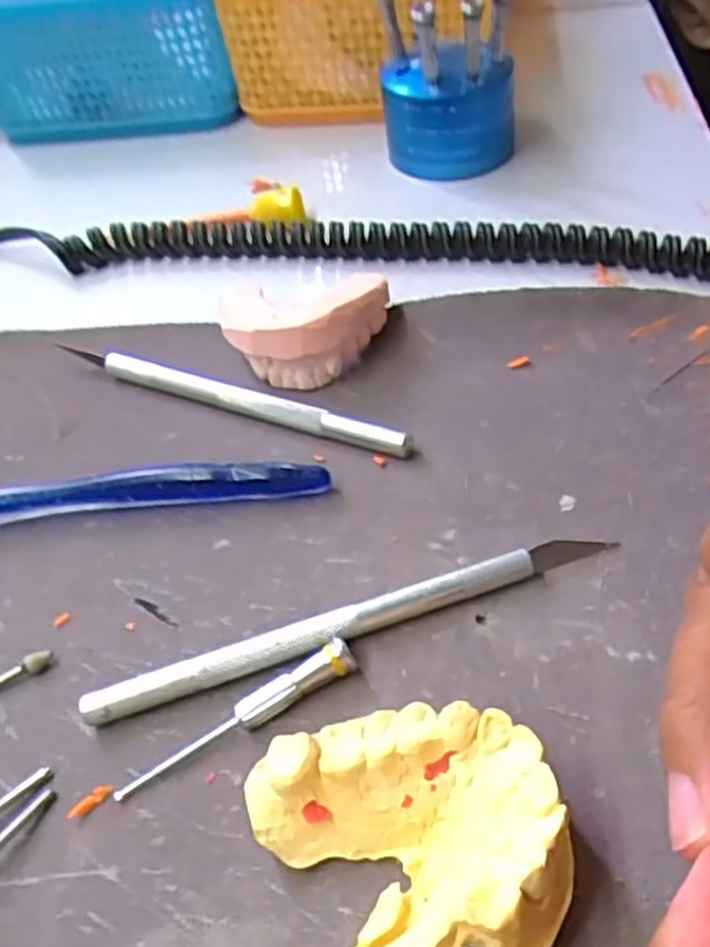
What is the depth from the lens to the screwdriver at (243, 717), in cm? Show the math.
Edge pixels: (113, 793), (352, 652)
Actual size across the view ≈ 6.6 cm
Apparent size = √((352 − 113)² + (793 − 652)²) = 277 px
Focal length ≈ 770 px
Depth = focal length × actual size / apparent size = 770 × 6.6 / 277 = 18.3 cm
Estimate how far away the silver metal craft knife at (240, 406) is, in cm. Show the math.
Edge pixels: (58, 346), (413, 445)
Actual size across the view ≈ 12.3 cm
Apparent size = √((413 − 58)² + (445 − 346)²) = 369 px
Depth = focal length × actual size / apparent size = 770 × 12.3 / 369 = 25.7 cm
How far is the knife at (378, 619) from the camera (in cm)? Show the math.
Edge pixels: (78, 713), (601, 541)
Actual size across the view ≈ 14.1 cm
Apparent size = √((601 − 78)² + (713 − 541)²) = 551 px
Depth = focal length × actual size / apparent size = 770 × 14.1 / 551 = 19.7 cm
